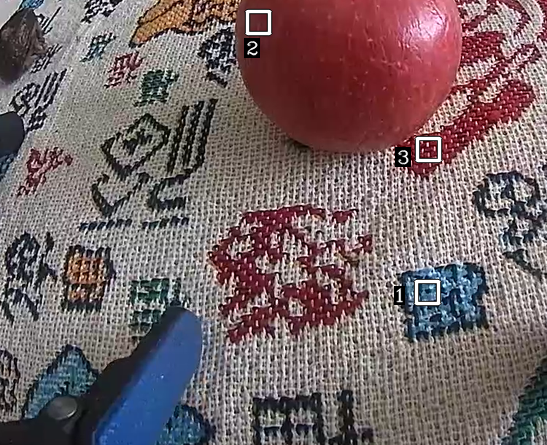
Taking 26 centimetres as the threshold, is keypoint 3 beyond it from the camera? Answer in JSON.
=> {"answer": false}
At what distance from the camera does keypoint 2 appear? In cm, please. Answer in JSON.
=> {"answer_cm": 11.1}
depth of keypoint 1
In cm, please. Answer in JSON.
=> {"answer_cm": 11.6}
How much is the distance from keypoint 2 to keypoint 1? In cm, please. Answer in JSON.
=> {"answer_cm": 8.5}
